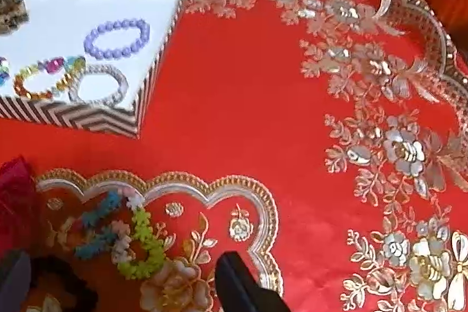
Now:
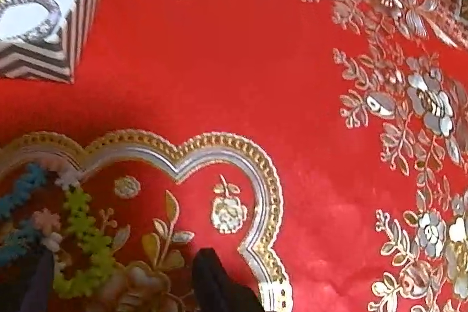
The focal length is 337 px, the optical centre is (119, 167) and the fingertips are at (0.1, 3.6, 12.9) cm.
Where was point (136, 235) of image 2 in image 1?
[179, 240]
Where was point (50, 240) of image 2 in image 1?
[123, 241]
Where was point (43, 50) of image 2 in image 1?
[121, 115]
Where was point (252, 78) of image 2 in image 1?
[262, 138]
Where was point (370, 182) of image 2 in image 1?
[344, 210]
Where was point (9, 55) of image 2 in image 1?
[95, 116]
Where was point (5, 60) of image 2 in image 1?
[91, 118]
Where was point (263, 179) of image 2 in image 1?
[265, 207]
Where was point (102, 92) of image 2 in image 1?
[158, 144]
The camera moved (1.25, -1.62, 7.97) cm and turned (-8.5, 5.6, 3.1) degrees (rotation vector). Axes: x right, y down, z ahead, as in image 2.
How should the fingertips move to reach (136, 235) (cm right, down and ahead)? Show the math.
In image 1: (179, 240)
Lens distortion: small
With the camera's turn undone = (179, 240) rotated by (8.5, -5.6, -3.1) degrees = (147, 186)
Parallax in y = 186 - 235 = -49 px
Pixels from centre = 186 - 167 = 19 px
Depth = (focal length * move down - pixels from centre * move ahead) / parallax = (337 * (-1.62) - 19 * 7.97) / (-49) = (-545.94 - 151.43) / (-49) = -697.37 / (-49) = 14.2 cm
Right of the camera = (x - centre x) * depth / focal length = (136 - 119) * 14.2 / 337 = 0.7 cm
Down from the camera = (y - centre y) * depth / focal length = (235 - 167) * 14.2 / 337 = 2.9 cm
From the fingertips = (right, down, depth) - fingertips = (0.7, 2.9, 14.2) - (0.1, 3.6, 12.9) = (0.6, -0.7, 1.3) cm
Would the fingertips close on that exact spot? maybe
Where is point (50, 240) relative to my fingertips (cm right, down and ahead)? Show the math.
In image 1: (123, 241)
Lens distortion: small
With the camera's turn undone = (123, 241) rotated by (8.5, -5.6, -3.1) degrees = (93, 191)
Parallax in y = 191 - 240 = -49 px
Pixels from centre = 191 - 167 = 24 px
Depth = (focal length * move down - pixels from centre * move ahead) / parallax = (337 * (-1.62) - 24 * 7.97) / (-49) = (-545.94 - 191.28) / (-49) = -737.22 / (-49) = 15.0 cm
Right of the camera: about -3.2 cm
Down from the camera: about 3.4 cm
From the fingertips = (right, down, depth) - fingertips = (-3.2, 3.4, 15.0) - (0.1, 3.6, 12.9) = (-3.3, -0.2, 2.1) cm
Would the fingertips close on that exact spot? no
